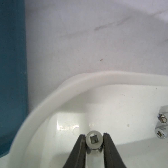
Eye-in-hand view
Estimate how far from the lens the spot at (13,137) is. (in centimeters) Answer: approximately 10.3 cm
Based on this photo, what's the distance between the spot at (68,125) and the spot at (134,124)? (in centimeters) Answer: approximately 10.2 cm
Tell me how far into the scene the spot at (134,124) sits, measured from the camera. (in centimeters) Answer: approximately 14.2 cm
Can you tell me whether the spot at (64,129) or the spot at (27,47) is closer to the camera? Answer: the spot at (27,47)
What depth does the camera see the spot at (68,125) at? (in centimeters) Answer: approximately 11.5 cm
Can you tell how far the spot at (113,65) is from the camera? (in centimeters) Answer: approximately 11.0 cm
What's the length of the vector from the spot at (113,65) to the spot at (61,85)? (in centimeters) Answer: approximately 6.3 cm
